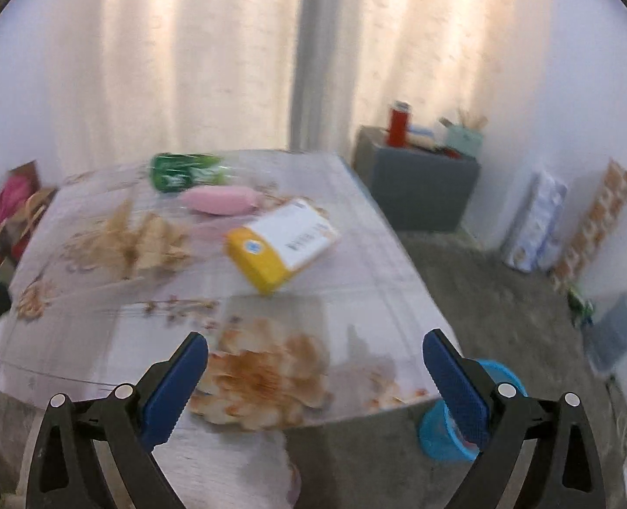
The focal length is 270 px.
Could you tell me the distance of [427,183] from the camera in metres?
1.059

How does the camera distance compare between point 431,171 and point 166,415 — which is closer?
point 166,415

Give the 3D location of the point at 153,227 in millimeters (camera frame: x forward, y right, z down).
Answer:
(251, -170, -30)

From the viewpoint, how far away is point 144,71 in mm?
760

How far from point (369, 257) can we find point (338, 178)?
216mm

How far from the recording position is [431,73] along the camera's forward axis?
3.243 ft

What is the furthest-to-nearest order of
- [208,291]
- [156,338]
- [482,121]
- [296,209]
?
[482,121] → [296,209] → [208,291] → [156,338]

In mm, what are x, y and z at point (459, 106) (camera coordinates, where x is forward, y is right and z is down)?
(1096, 742, -766)

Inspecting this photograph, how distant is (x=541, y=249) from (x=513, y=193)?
332 millimetres

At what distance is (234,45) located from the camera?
0.785m

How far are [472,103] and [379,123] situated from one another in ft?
1.797

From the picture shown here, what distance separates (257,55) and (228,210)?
874 millimetres

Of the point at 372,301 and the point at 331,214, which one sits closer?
the point at 372,301

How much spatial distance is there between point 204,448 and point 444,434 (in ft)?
1.792

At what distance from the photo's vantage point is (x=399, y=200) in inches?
43.45

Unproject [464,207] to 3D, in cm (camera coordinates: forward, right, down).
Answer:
(116.5, 73.7, -23.8)

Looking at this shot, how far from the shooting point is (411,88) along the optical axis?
1.042m

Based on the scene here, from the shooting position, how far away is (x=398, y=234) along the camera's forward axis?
3.947 feet

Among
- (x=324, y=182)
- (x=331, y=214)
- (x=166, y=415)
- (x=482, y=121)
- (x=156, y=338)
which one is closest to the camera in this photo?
(x=166, y=415)

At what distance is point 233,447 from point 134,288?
197 millimetres

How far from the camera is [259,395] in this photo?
0.188m

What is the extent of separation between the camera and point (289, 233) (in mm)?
288

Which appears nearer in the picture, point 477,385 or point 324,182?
point 477,385
